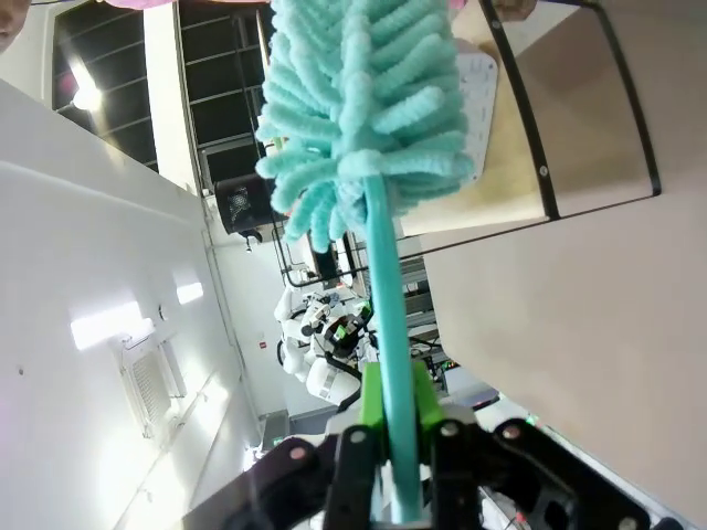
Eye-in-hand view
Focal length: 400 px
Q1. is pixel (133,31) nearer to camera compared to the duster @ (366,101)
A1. no

